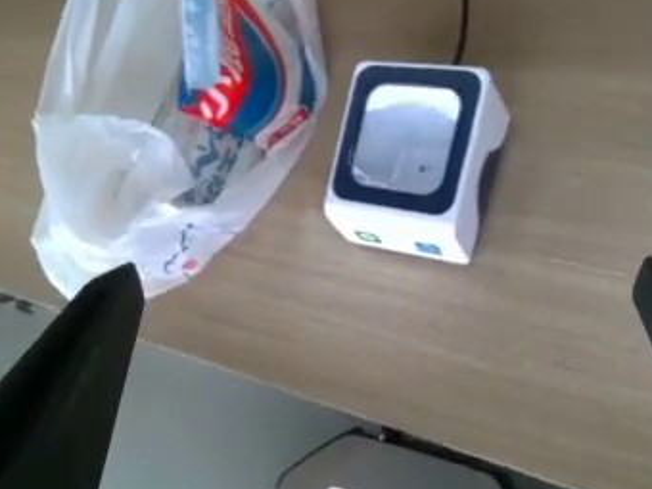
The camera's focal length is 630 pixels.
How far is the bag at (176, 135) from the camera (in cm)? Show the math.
True span: about 21.2 cm
Edge pixels: (35, 135), (307, 135)
Span in the image = 307 - 35 = 272 px
Depth = focal length * true span / span in the image = 630 * 21.2 / 272 = 49.1 cm
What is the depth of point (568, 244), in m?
0.403
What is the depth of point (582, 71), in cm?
42.5
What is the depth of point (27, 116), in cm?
64.4
